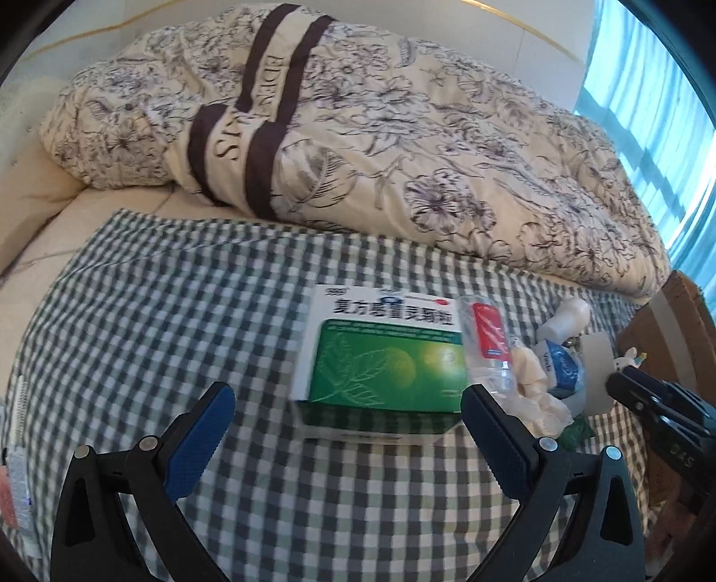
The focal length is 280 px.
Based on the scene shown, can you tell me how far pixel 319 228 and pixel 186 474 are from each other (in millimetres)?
272

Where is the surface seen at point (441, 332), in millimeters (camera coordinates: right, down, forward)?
(53, 15, 148)

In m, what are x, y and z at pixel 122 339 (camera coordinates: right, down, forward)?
(-0.204, 0.029, 0.188)

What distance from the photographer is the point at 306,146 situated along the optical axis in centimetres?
27.5

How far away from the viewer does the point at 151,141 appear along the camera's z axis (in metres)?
0.247

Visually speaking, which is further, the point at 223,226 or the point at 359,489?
the point at 223,226

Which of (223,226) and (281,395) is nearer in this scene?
(281,395)

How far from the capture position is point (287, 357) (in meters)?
0.210

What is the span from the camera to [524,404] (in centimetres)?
16.4

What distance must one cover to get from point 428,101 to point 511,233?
0.325 metres

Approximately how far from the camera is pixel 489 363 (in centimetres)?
16.6

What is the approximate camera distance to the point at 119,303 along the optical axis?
20.7cm

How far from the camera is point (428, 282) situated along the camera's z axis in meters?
0.281

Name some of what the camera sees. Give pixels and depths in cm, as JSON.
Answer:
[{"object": "green medicine box", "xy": [381, 372], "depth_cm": 13.2}, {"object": "flowered quilt", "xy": [403, 134], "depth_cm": 34.6}, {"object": "checked cloth", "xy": [179, 323], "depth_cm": 21.3}]

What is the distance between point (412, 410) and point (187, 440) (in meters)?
0.096

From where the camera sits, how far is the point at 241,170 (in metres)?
0.264

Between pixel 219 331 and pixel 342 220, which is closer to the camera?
pixel 219 331

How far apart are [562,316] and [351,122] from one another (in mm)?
396
